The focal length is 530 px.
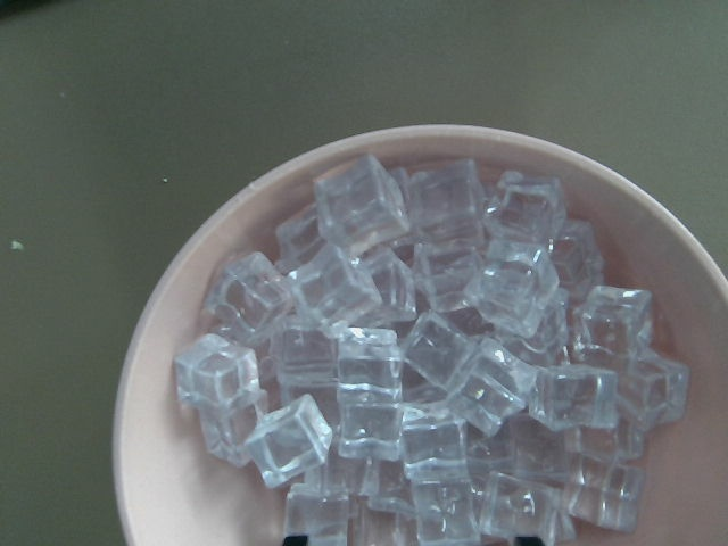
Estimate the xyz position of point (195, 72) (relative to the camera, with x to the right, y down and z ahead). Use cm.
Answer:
(-8.4, -9.9, 26.0)

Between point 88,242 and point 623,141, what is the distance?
0.875 feet

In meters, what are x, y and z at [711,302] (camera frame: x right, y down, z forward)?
(0.106, 0.009, 0.160)

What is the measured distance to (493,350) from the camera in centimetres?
18.8

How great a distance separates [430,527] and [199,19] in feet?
0.83

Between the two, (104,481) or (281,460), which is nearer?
(281,460)

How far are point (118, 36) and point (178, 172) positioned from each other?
0.242 ft

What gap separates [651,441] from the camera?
0.20 metres

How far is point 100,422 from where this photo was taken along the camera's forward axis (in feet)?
0.88

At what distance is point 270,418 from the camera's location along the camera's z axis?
198mm

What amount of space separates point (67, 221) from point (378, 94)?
0.17 meters

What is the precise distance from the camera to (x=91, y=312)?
0.27 m

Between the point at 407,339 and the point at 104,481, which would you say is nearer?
the point at 407,339

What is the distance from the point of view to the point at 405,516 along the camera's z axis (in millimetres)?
214

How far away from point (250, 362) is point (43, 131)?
6.87 inches

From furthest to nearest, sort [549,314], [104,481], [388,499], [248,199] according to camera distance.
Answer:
[104,481]
[388,499]
[549,314]
[248,199]

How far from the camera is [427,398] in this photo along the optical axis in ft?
0.65

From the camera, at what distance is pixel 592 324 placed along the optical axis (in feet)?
0.62

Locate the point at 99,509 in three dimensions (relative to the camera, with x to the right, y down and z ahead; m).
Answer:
(-0.136, 0.121, 0.268)

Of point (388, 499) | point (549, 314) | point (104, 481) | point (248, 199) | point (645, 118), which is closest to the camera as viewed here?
point (248, 199)

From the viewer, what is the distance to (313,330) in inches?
7.51

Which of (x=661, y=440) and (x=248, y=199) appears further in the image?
(x=661, y=440)

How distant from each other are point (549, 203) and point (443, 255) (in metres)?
0.04
